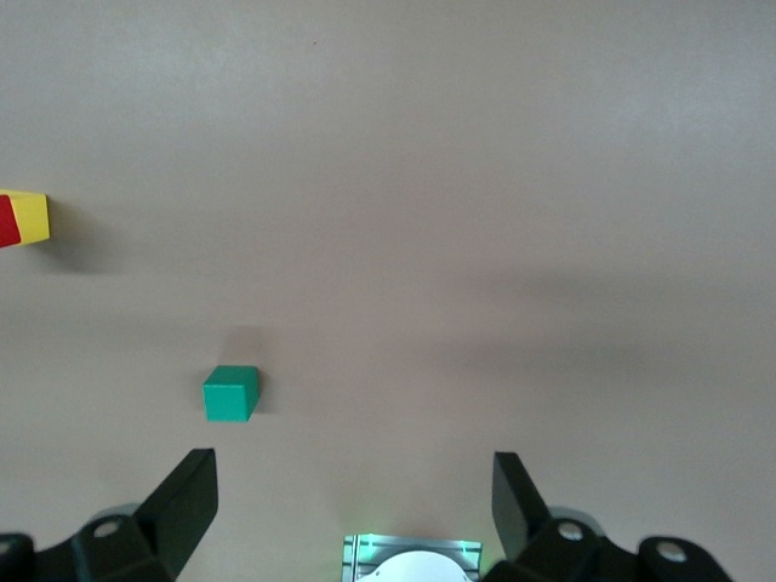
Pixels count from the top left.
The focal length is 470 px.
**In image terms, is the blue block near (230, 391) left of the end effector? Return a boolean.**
True

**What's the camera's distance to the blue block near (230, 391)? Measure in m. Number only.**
0.532

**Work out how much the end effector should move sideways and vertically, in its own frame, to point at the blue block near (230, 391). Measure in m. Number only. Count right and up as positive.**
(-0.168, -0.094)

